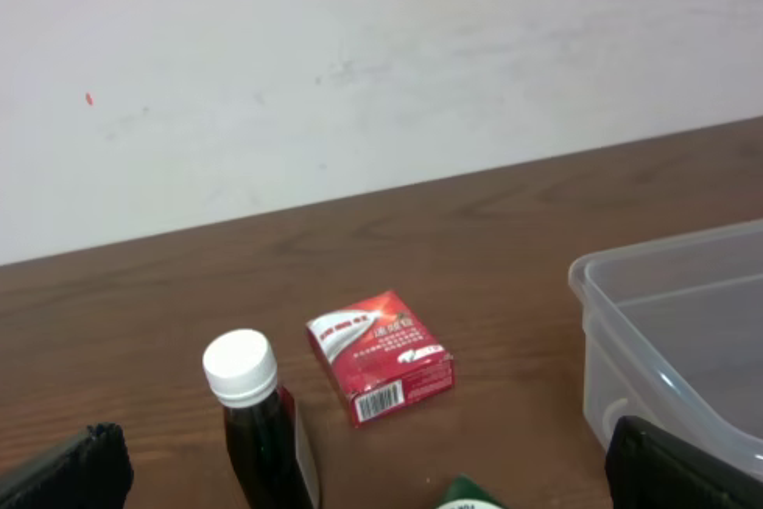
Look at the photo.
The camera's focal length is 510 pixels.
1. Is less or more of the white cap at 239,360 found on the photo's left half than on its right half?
More.
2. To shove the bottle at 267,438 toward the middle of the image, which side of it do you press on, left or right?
Left.
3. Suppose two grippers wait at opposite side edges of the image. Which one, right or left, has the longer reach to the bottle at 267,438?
Right.
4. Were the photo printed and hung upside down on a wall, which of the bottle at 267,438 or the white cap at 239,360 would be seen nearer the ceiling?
The bottle.
